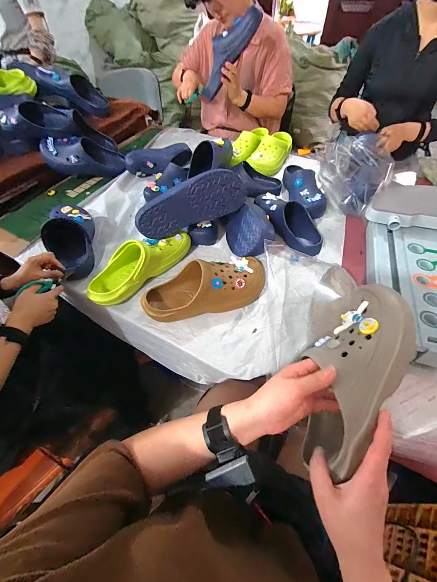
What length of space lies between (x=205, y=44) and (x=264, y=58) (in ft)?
1.036

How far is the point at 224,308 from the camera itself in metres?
0.601

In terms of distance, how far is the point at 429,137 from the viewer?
3.463 feet

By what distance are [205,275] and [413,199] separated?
2.123 feet

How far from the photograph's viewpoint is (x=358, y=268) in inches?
26.90

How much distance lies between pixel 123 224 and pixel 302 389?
741mm

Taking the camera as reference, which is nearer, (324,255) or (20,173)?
(324,255)

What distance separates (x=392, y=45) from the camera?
3.122 feet

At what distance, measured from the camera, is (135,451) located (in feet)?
1.153

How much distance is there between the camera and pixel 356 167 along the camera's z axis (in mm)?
856

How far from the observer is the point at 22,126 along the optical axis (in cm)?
85.4

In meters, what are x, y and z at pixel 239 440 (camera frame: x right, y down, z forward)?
(0.027, 0.194, 0.334)

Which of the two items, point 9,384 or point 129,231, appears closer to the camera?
point 9,384

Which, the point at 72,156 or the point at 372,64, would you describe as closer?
the point at 72,156

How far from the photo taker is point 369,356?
13.02 inches

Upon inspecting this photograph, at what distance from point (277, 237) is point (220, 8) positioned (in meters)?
1.009

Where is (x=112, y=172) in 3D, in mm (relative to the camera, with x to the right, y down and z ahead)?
(-434, -487, 1055)

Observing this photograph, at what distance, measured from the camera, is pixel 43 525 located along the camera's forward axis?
0.229m

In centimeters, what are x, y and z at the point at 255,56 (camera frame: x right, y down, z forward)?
(15.9, -101.0, 110.3)

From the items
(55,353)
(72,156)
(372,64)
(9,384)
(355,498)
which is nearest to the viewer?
(355,498)

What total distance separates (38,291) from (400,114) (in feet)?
4.813

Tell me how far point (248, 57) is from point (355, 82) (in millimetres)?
465

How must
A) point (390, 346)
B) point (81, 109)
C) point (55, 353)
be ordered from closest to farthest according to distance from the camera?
point (390, 346) < point (55, 353) < point (81, 109)
